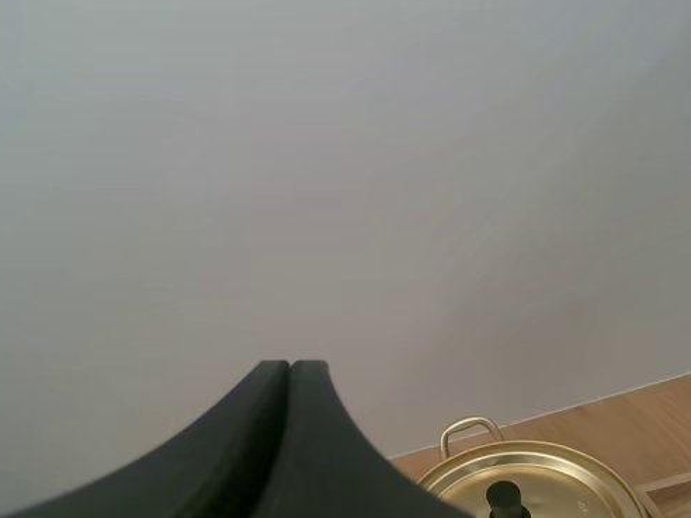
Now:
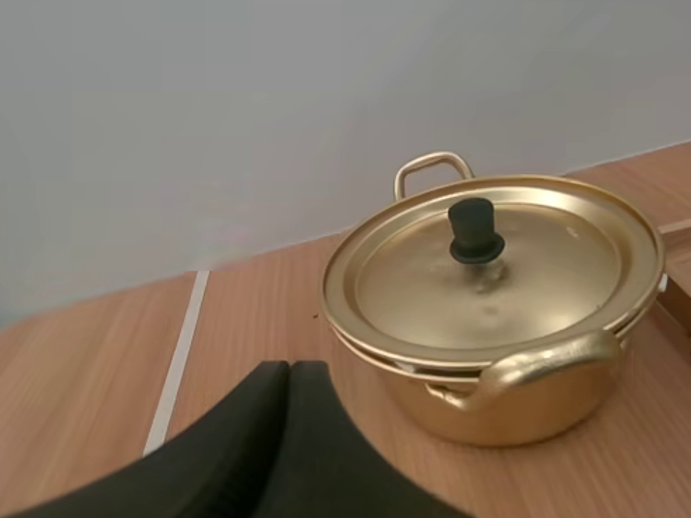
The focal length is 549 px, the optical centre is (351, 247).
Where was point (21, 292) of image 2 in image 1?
hidden
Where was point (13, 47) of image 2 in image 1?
[143, 328]
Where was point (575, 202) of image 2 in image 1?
[582, 473]
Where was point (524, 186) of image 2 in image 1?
[542, 451]
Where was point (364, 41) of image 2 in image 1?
[409, 315]
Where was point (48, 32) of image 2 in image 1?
[171, 318]
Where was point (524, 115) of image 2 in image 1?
[540, 363]
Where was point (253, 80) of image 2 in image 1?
[323, 346]
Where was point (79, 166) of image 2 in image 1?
[181, 411]
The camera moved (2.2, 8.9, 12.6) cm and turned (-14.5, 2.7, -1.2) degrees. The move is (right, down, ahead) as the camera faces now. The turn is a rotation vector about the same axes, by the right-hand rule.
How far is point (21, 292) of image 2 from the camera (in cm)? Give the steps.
Match in image 1: hidden, so can't triangulate
Depth ≈ 51.2 cm
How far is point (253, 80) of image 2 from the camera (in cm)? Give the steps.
Match in image 1: (323, 346)
Lens distortion: small
Without the rotation = (323, 346) rotated by (14.5, -2.7, 1.2) degrees = (297, 205)
Shift in y = 205 − 80 = 125 px
Pixels from centre = 205 − 247 = -42 px
Depth = (focal length × move down − pixels from centre × move ahead) ÷ shift = (549 × 8.9 − (-42) × 12.6) ÷ 125 = (4886.1 − (-529.2)) ÷ 125 = 5415.3 ÷ 125 = 43.3 cm
